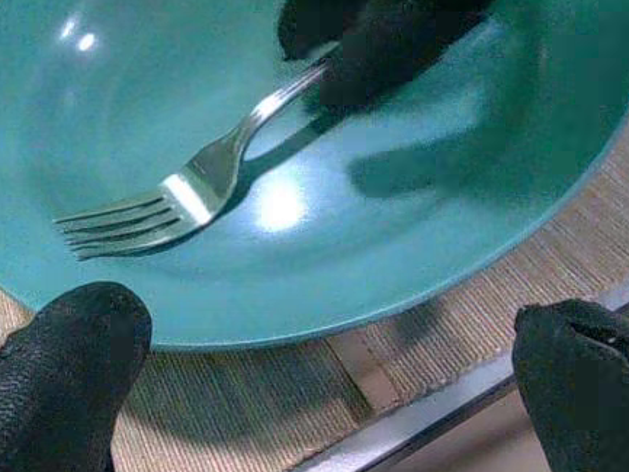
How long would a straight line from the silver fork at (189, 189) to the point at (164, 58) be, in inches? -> 2.8 inches
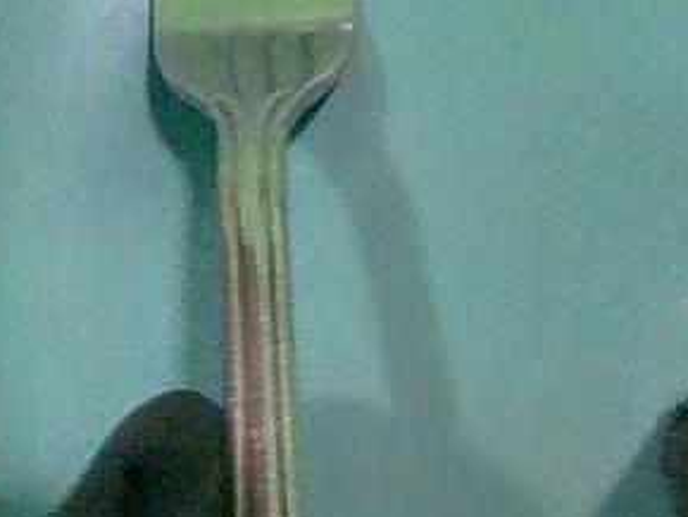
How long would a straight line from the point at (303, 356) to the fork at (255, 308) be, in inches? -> 0.3 inches
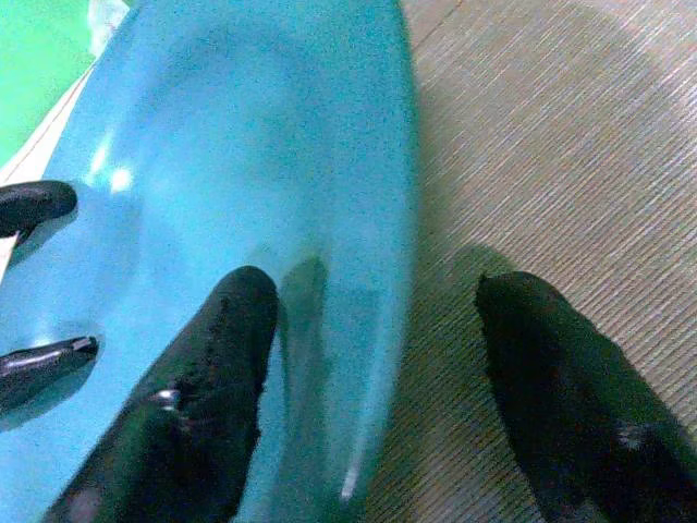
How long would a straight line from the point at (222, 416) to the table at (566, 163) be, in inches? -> 3.7 inches
